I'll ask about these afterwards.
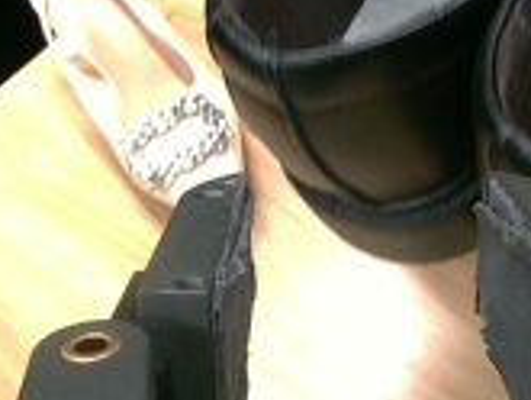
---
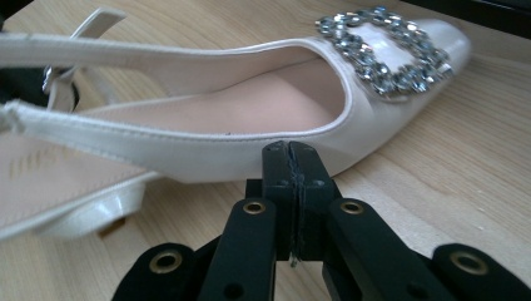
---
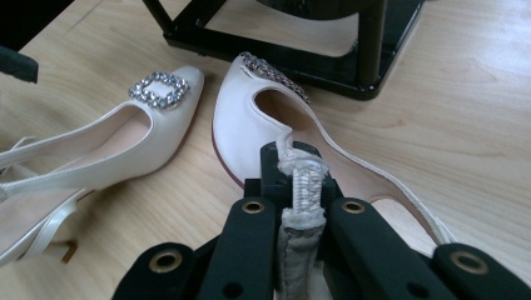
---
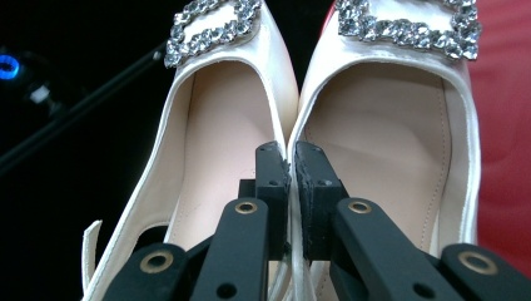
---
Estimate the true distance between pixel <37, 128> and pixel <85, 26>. 332 mm
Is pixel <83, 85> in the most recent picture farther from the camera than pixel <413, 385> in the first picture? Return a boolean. true
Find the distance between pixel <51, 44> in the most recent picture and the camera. 767 mm
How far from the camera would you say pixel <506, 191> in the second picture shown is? 115 mm
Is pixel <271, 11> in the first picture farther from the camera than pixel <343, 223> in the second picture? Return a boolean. true
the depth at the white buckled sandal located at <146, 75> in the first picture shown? 437 mm
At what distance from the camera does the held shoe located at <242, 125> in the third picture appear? 143 mm
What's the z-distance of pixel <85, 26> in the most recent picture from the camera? 806 mm
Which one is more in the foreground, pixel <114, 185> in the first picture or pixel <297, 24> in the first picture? pixel <297, 24> in the first picture
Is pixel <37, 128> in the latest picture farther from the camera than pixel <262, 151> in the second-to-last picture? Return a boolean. true
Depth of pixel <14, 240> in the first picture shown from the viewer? 433 mm
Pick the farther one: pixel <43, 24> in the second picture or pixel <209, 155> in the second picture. pixel <43, 24> in the second picture
